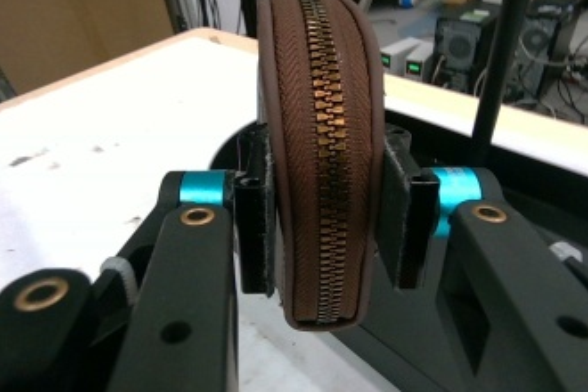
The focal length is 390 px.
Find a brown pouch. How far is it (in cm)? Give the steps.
Pixel: (319, 143)
Edges: (275, 161), (382, 151)
Apparent size = √((382 - 275)² + (161 - 151)²) = 107 px
Real size ≈ 2.7 cm
Distance = focal length · real size / apparent size = 390 · 2.7 / 107 = 9.8 cm
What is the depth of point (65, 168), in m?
0.335
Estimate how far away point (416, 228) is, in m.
0.089
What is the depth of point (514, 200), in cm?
24.2
